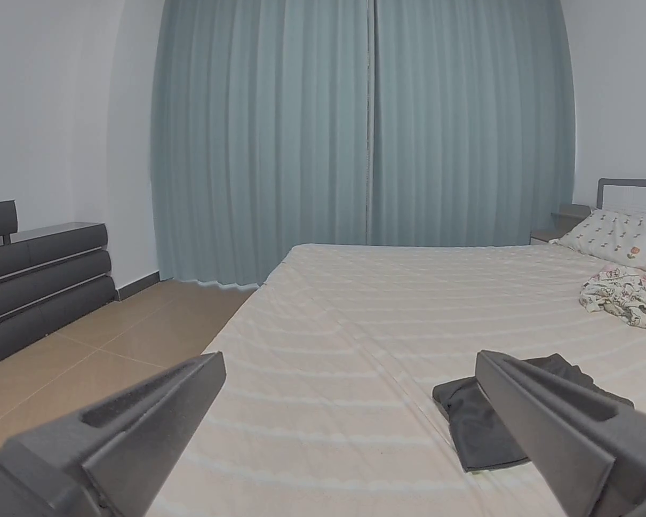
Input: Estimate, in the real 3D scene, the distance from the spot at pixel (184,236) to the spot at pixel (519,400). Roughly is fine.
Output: 2.3 m
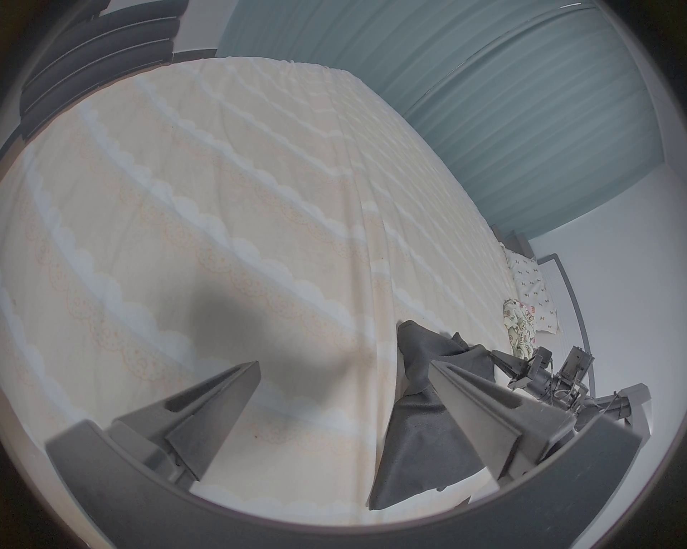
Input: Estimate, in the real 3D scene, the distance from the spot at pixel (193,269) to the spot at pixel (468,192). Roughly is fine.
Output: 1.8 m
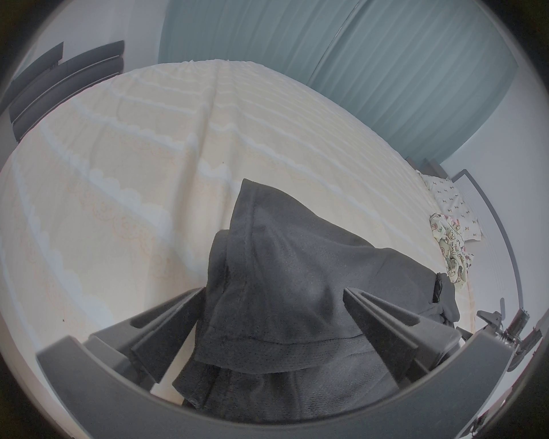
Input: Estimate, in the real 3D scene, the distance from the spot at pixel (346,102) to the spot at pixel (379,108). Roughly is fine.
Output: 0.3 m
